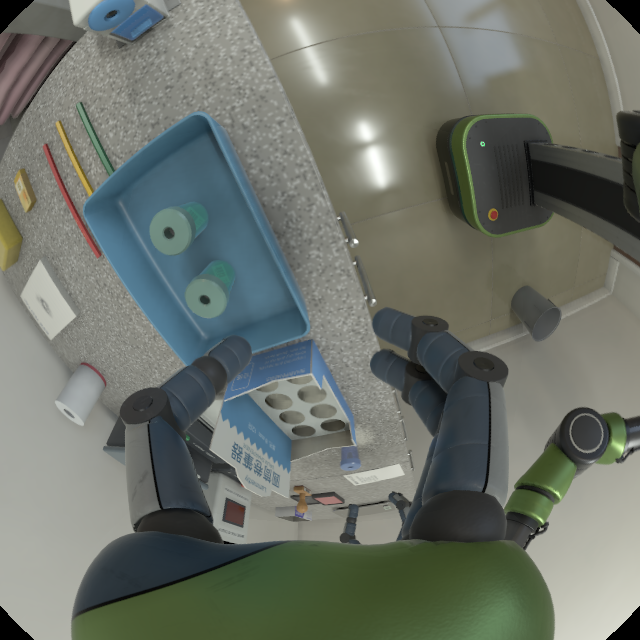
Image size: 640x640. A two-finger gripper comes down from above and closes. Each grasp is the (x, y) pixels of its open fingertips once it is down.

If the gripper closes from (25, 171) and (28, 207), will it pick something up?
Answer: No

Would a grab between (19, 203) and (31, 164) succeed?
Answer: Yes

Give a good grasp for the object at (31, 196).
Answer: [[17, 167], [38, 212]]

